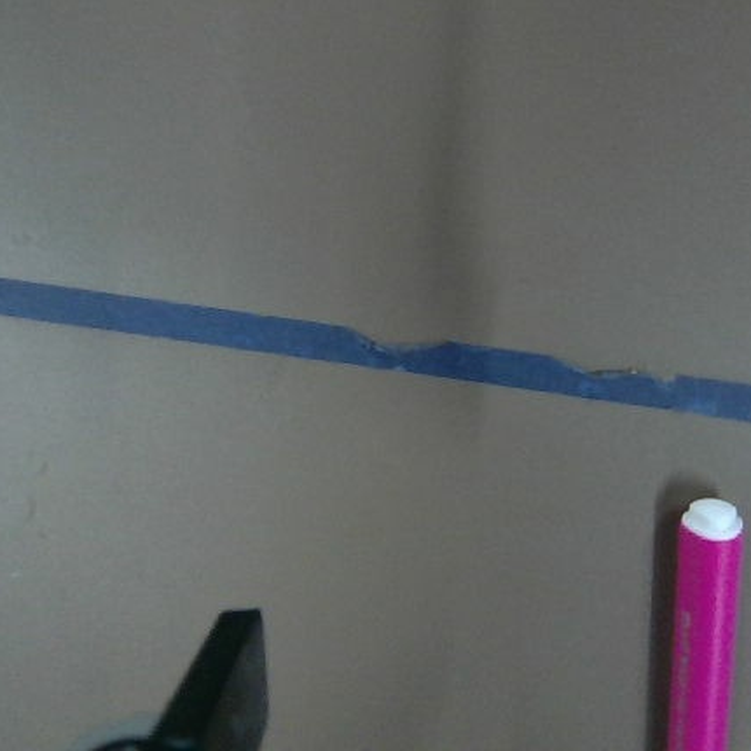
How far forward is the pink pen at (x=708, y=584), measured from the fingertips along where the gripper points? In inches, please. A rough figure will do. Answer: 2 in
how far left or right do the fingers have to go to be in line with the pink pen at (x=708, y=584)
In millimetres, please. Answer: 55 mm to the right
